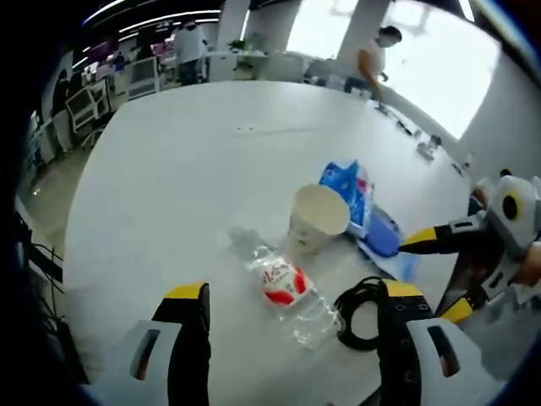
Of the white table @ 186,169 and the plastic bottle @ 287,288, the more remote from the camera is the white table.
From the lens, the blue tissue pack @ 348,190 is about 11.8 inches away.
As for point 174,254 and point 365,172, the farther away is point 365,172.
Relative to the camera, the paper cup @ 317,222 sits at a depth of 7.7 inches.
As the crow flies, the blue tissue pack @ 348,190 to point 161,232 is 12.3 inches.
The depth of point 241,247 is 8.2 inches.
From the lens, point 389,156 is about 21.7 inches away.
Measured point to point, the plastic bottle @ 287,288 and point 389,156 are 23.3 inches apart.
